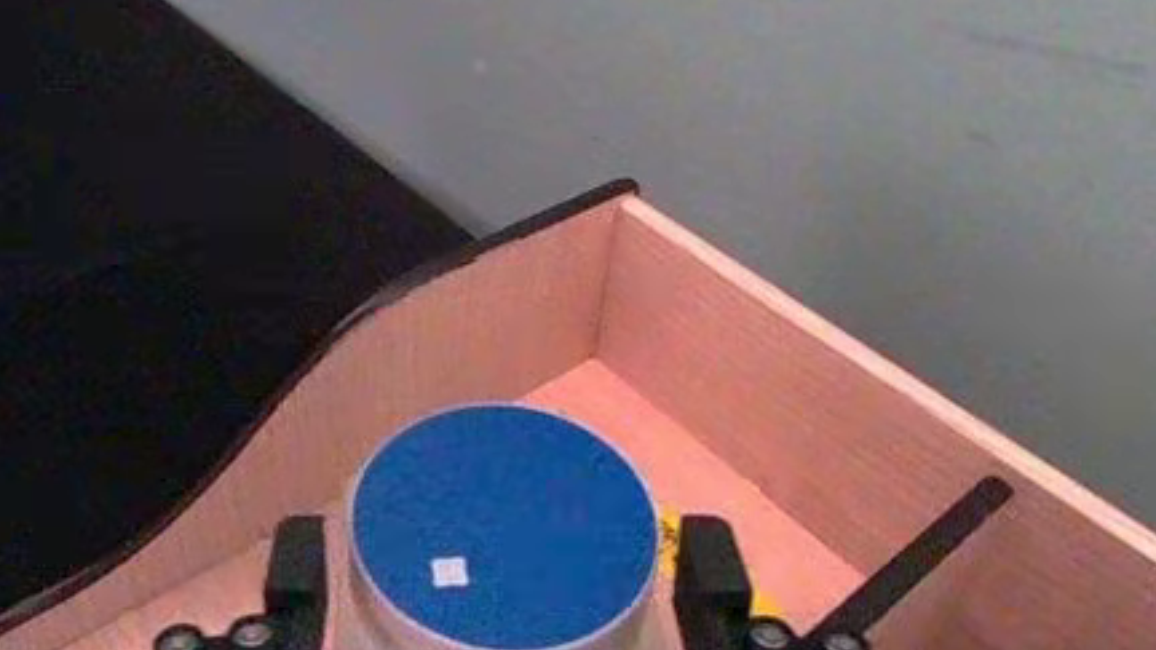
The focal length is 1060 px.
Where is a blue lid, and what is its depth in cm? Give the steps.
Location: (504, 528)
Edges: (354, 526), (654, 526)
Size in pixels = 654 − 354 = 300 px
True size ≈ 4.2 cm
Distance = focal length × true size / size in pixels = 1060 × 4.2 / 300 = 14.8 cm
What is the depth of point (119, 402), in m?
0.388
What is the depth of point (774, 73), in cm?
32.7
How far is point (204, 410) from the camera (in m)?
0.388
